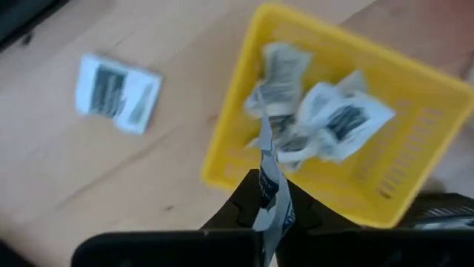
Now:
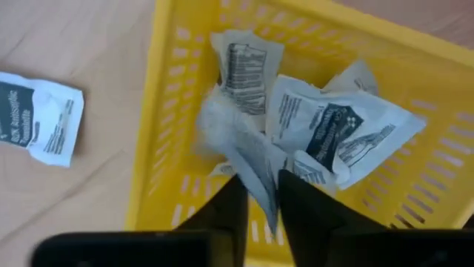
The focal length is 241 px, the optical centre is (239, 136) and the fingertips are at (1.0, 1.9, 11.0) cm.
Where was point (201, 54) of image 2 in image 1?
[253, 57]
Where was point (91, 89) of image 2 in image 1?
[166, 76]
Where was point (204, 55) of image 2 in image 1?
[254, 58]
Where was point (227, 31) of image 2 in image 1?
[273, 43]
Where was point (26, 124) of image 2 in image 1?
[115, 100]
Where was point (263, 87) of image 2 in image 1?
[292, 82]
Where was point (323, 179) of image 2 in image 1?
[331, 151]
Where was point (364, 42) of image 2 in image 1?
[365, 56]
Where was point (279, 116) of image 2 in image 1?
[310, 107]
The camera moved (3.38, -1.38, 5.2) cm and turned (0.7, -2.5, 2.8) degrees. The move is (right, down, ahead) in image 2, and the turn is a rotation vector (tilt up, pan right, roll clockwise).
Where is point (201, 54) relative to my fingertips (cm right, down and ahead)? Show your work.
Match in image 1: (253, 57)
Lens distortion: small
Without the rotation = (253, 57) rotated by (-0.7, 2.5, -2.8) degrees = (260, 59)
Shift in x = 260 - 201 = 59 px
Pixels from centre = 260 - 239 = 21 px
Depth = (focal length * move right - pixels from centre * move ahead) / shift = (241 * 3.38 - 21 * 5.2) / 59 = (814.58 - 109.2) / 59 = 705.38 / 59 = 12.0 cm
Right of the camera = (x - centre x) * depth / focal length = (201 - 239) * 12.0 / 241 = -1.9 cm
Down from the camera = (y - centre y) * depth / focal length = (54 - 136) * 12.0 / 241 = -4.1 cm
From the fingertips = (right, down, depth) - fingertips = (-1.9, -4.1, 12.0) - (1.0, 1.9, 11.0) = (-2.9, -6.0, 1.0) cm
Between the fingers? no
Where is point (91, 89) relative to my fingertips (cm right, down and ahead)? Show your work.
Match in image 1: (166, 76)
Lens distortion: small
Without the rotation = (166, 76) rotated by (-0.7, 2.5, -2.8) degrees = (175, 83)
Shift in x = 175 - 91 = 84 px
Pixels from centre = 175 - 239 = -64 px
Depth = (focal length * move right - pixels from centre * move ahead) / shift = (241 * 3.38 - (-64) * 5.2) / 84 = (814.58 - (-332.8)) / 84 = 1147.38 / 84 = 13.7 cm
Right of the camera = (x - centre x) * depth / focal length = (91 - 239) * 13.7 / 241 = -8.4 cm
Down from the camera = (y - centre y) * depth / focal length = (89 - 136) * 13.7 / 241 = -2.7 cm
From the fingertips = (right, down, depth) - fingertips = (-8.4, -2.7, 13.7) - (1.0, 1.9, 11.0) = (-9.4, -4.6, 2.7) cm
Between the fingers? no
